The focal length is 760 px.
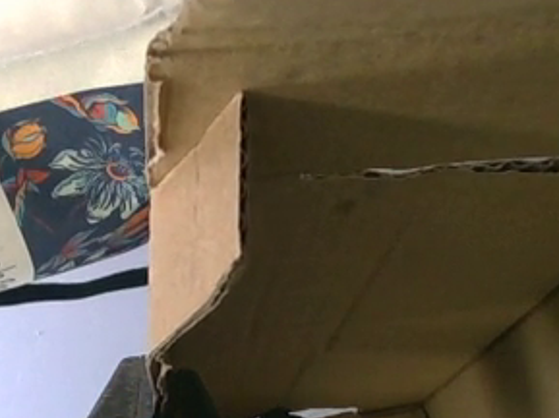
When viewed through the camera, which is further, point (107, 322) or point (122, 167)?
point (107, 322)

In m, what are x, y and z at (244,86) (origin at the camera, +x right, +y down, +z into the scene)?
(-0.004, -0.015, 0.094)

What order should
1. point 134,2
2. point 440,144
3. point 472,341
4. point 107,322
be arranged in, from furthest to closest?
point 107,322 > point 134,2 > point 472,341 > point 440,144

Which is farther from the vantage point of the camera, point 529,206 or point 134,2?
point 134,2

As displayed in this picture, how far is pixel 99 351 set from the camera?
0.731 meters

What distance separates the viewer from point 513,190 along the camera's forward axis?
0.120m

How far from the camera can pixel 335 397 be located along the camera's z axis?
0.661 feet

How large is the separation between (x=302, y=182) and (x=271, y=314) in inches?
1.79

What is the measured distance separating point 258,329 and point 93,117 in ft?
1.133

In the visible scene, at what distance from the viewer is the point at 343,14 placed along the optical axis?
86 mm

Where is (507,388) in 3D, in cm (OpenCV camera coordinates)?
(5.0, 4.0, 17.2)

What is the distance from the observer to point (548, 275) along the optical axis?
0.482 ft

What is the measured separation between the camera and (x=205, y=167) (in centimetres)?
10.1

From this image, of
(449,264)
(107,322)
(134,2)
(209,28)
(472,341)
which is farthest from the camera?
(107,322)

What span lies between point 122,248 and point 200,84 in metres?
0.519

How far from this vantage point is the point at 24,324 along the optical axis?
72.8 centimetres

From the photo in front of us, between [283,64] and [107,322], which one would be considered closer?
[283,64]

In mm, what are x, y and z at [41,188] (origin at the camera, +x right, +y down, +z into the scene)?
(-155, -14, 482)

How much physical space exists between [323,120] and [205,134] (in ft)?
0.051

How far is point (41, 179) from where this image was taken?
480mm

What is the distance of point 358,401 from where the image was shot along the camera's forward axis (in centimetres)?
20.6

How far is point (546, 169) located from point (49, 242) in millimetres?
428
